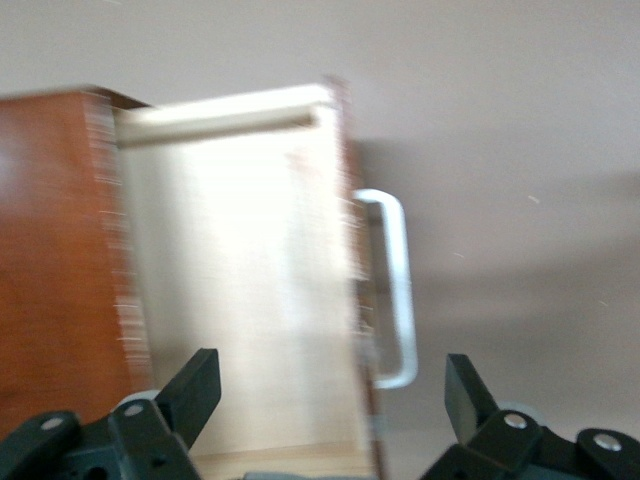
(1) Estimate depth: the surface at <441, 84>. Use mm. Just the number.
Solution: 420
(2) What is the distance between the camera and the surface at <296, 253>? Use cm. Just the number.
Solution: 34.1
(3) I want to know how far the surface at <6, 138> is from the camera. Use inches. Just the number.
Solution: 10.1
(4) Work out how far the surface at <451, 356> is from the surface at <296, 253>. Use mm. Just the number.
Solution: 219
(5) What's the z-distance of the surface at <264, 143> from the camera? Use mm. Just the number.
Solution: 327
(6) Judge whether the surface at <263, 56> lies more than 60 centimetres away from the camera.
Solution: no
